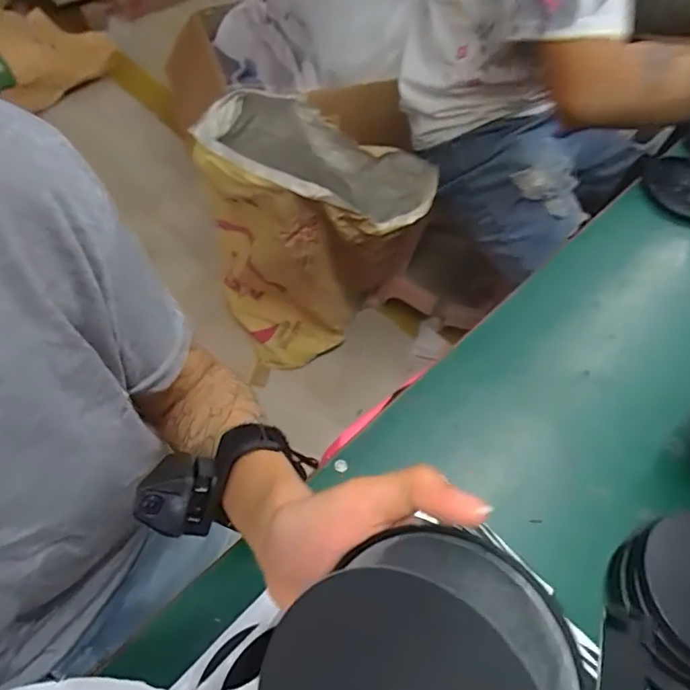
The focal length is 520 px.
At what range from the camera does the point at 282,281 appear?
1.09m

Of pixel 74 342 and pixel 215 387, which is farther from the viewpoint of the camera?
pixel 215 387

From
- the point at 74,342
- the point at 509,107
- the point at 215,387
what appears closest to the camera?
the point at 74,342

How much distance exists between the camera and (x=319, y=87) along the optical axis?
1.23 meters

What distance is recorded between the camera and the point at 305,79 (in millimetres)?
1233

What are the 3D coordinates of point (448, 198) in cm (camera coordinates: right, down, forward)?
(18.3, -25.7, 90.6)

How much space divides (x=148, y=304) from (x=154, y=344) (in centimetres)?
2.8

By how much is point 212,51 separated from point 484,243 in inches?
34.52

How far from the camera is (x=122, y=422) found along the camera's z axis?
0.31 m

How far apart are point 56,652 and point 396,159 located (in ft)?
2.61

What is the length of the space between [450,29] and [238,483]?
0.77 meters

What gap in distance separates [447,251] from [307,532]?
1.40 m

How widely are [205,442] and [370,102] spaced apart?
40.13 inches

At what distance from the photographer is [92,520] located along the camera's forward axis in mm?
319

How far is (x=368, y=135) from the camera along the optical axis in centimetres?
118.4

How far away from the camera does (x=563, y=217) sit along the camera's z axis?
0.81 m

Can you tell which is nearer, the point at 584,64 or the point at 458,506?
the point at 458,506

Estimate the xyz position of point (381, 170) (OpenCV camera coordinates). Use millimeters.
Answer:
(65, -307, 908)

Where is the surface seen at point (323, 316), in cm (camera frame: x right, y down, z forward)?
(-4.7, -6.3, 113.9)

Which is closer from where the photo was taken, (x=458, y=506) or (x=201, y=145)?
(x=458, y=506)

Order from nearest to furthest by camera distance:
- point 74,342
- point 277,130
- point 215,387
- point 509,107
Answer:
point 74,342 → point 215,387 → point 509,107 → point 277,130

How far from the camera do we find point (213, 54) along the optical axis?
1272 millimetres

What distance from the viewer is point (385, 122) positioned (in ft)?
3.75
